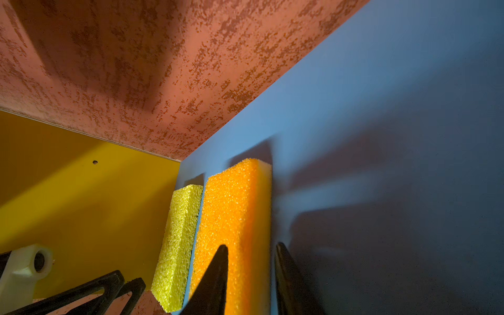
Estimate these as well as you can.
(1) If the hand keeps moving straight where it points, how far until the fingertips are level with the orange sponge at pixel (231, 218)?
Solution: approx. 2.6cm
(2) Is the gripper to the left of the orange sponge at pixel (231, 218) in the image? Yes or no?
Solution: no
